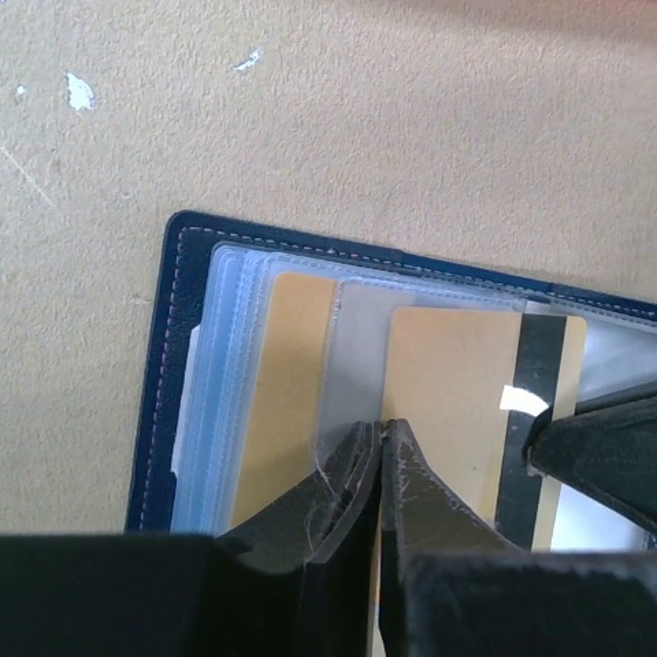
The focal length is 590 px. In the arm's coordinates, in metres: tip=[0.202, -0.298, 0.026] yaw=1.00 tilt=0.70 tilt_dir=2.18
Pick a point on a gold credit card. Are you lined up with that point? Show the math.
Gold credit card: at (446, 383)
Where the gripper would land, going straight down: (366, 413)
Error right in the image ≈ 0.022 m
Error up in the image ≈ 0.009 m
Image right, in the arm's axes = (cos(yaw), sin(yaw)) = (cos(1.00), sin(1.00)) = (0.540, 0.841)
Image up, in the arm's axes = (-sin(yaw), cos(yaw)) = (-0.841, 0.540)
Move = error right · image right + error up · image up = 0.022 · (0.540, 0.841) + 0.009 · (-0.841, 0.540) = (0.004, 0.023) m
Target = tip + move = (0.202, -0.298) + (0.004, 0.023) = (0.206, -0.275) m
Distance to move = √(0.004² + 0.023²) = 0.023 m
Lined up (within 0.02 m)? 0.023 ≥ 0.02, so no
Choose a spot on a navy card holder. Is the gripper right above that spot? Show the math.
Navy card holder: at (156, 383)
Where the gripper would land, going straight down: (366, 413)
Error right in the image ≈ -0.052 m
Error up in the image ≈ 0.013 m
Image right, in the arm's axes = (cos(yaw), sin(yaw)) = (cos(1.00), sin(1.00)) = (0.540, 0.841)
Image up, in the arm's axes = (-sin(yaw), cos(yaw)) = (-0.841, 0.540)
Move = error right · image right + error up · image up = -0.052 · (0.540, 0.841) + 0.013 · (-0.841, 0.540) = (-0.039, -0.037) m
Target = tip + move = (0.202, -0.298) + (-0.039, -0.037) = (0.163, -0.335) m
Distance to move = √((-0.039)² + (-0.037)²) = 0.054 m
Lined up (within 0.02 m)? 0.054 ≥ 0.02, so no
